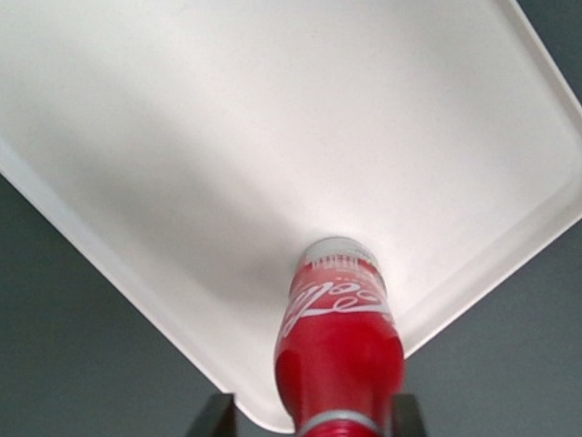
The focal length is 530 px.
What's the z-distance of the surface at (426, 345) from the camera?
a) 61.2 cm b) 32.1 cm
b

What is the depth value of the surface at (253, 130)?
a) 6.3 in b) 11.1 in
b

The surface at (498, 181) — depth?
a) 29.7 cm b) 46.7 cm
a

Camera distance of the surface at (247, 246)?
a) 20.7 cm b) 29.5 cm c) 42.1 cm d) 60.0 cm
b

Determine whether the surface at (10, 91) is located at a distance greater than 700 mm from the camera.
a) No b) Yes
a

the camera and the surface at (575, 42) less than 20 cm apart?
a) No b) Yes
a

